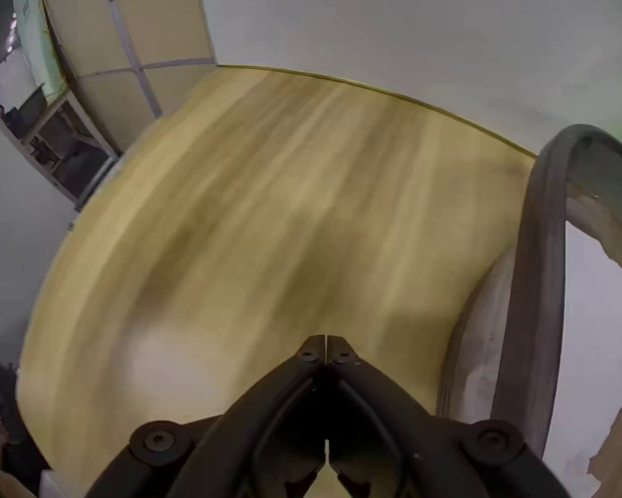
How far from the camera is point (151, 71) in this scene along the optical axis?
1.591 ft

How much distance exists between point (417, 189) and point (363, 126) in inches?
4.55

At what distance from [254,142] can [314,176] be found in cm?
9.9

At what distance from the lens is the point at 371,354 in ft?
0.610

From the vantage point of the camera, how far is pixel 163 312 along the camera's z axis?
210 mm

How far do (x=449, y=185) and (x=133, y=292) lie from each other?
1.225 ft

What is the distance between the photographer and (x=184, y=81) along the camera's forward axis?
48.0cm

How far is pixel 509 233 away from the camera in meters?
0.215

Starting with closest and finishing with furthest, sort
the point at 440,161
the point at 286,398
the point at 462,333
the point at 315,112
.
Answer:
1. the point at 286,398
2. the point at 462,333
3. the point at 440,161
4. the point at 315,112

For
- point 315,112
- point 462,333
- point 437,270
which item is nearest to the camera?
point 462,333

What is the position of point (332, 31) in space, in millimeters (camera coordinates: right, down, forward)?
(25, -316, 260)

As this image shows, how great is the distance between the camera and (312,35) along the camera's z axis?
0.910 ft

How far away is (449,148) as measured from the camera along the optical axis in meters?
0.266

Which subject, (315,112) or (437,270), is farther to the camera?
(315,112)

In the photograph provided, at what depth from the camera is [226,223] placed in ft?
0.798

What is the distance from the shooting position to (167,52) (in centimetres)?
40.2

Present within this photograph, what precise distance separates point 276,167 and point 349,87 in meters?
0.197

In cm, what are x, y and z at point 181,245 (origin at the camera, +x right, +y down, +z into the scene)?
(-13.8, -0.2, 23.7)

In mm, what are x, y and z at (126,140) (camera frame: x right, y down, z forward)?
(-1085, -599, 1058)

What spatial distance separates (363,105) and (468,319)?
11.97 inches

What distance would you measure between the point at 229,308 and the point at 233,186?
13.4 cm

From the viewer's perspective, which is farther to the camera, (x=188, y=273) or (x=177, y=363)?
(x=188, y=273)

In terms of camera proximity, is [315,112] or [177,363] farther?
[315,112]
